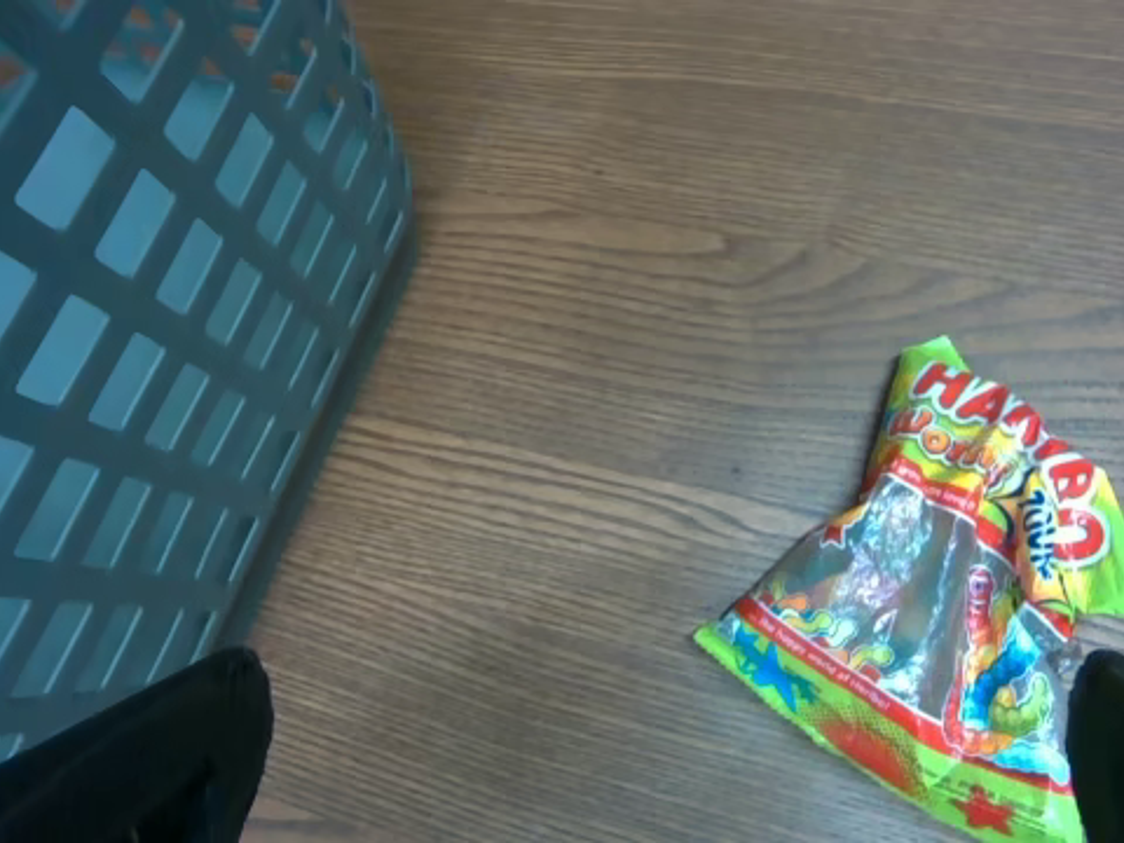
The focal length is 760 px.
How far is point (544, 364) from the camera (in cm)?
35.1
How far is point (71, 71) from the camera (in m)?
0.166
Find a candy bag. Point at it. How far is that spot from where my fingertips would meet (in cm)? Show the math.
Where the fingertips would meet: at (650, 693), depth: about 9.5 cm
Candy bag: at (898, 635), depth: about 26.5 cm
Forward = object depth - fingertip depth = 26.5 - 9.5 = 17.0 cm
Right of the fingertips: about 8.5 cm
Down from the fingertips: about 4.0 cm
Total distance = sqrt(forward^2 + right^2 + down^2) = sqrt(17.0^2 + 8.5^2 + 4.0^2) = 19.4 cm
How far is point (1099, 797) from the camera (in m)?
0.072
